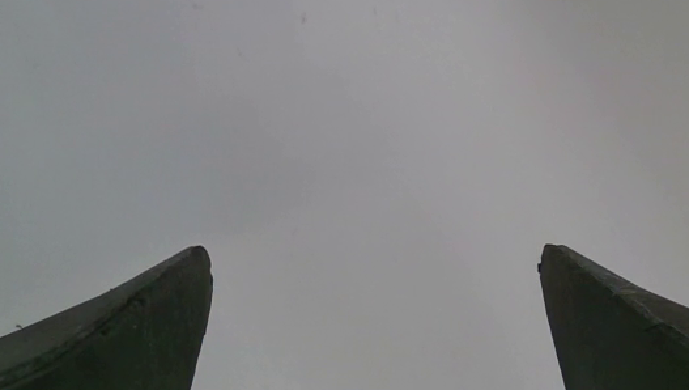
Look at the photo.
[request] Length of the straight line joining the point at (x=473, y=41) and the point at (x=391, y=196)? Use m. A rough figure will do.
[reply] I'd say 0.12 metres.
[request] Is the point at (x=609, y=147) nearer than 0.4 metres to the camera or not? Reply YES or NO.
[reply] YES
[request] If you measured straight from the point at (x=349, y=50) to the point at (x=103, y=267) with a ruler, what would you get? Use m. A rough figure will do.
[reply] Looks like 0.20 metres.
